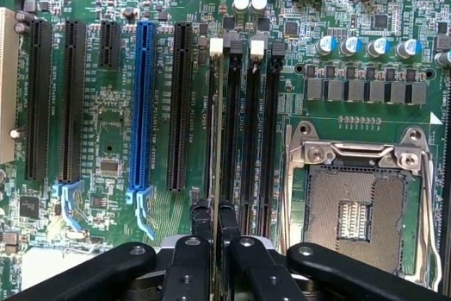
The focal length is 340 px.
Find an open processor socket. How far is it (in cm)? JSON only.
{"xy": [356, 210], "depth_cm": 17.8}
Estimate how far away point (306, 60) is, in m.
0.181
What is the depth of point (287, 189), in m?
0.180
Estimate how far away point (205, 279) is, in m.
0.087
